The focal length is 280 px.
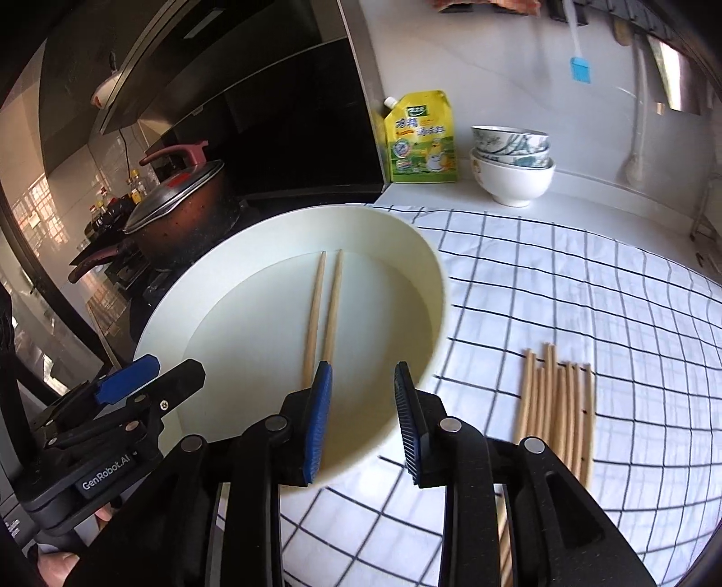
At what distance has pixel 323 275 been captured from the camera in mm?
294

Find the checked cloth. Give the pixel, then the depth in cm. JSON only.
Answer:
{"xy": [586, 289], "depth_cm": 23.1}

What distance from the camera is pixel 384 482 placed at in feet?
0.548

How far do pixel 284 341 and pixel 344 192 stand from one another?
364 mm

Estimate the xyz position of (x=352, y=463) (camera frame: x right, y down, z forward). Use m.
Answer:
(-0.004, 0.070, 0.112)

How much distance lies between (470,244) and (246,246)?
271mm

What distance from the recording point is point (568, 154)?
0.321 metres

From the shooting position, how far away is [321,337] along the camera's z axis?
0.237 metres

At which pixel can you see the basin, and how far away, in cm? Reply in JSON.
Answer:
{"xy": [432, 266], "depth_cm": 19.9}

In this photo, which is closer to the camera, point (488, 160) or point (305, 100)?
point (488, 160)

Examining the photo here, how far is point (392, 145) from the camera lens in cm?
44.8

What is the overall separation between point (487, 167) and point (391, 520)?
408mm

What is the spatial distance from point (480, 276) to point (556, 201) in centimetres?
25.9

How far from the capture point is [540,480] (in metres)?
0.049

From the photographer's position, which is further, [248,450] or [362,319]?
[362,319]

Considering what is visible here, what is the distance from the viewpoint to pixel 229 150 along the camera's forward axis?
54.0 cm

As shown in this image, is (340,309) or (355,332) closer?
(355,332)

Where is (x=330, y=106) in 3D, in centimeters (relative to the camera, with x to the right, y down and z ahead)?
(-5.4, -34.5, 38.1)

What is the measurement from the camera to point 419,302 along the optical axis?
0.241m
